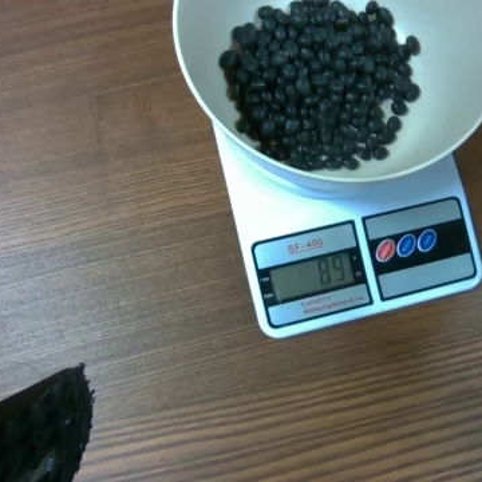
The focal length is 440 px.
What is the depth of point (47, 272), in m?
0.28
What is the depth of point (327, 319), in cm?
27.5
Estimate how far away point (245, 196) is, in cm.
27.8
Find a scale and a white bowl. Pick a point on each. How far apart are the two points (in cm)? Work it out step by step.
Scale: at (368, 253), depth ≈ 28.0 cm
White bowl: at (457, 27), depth ≈ 25.2 cm
Gap across the image ≈ 14.1 cm
Depth gap = 28.0 − 25.2 = 2.8 cm
Straight-line distance = √(gap across the image² + depth gap²) = √(14.1² + 2.8²) = 14.4 cm
